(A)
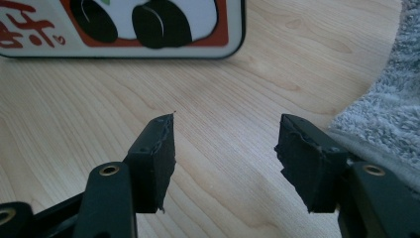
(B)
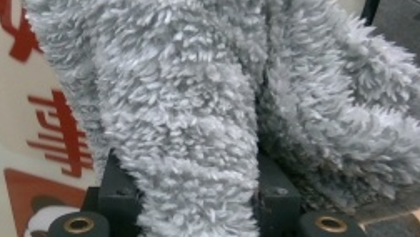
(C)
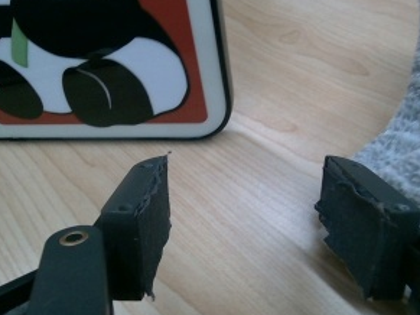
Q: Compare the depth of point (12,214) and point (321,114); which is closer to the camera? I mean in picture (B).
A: Point (321,114)
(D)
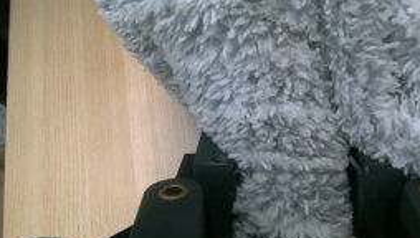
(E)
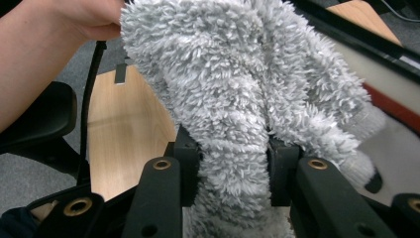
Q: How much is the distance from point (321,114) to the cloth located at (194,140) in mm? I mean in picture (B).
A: 30 mm
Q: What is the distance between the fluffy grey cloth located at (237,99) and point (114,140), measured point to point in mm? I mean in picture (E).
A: 352 mm
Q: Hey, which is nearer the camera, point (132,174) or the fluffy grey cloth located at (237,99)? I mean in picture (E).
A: The fluffy grey cloth located at (237,99)
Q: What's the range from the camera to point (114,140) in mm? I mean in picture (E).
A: 379 mm
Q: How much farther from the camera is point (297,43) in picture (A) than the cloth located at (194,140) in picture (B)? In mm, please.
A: 120 mm
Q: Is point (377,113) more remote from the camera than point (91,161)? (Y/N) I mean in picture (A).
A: N
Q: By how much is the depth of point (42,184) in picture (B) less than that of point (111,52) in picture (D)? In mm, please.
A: 37 mm
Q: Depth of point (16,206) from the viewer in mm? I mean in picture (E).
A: 995 mm
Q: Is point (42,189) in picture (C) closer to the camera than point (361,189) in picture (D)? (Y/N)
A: N
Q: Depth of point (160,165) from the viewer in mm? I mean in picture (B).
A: 77 mm
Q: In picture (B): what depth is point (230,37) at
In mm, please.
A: 82 mm
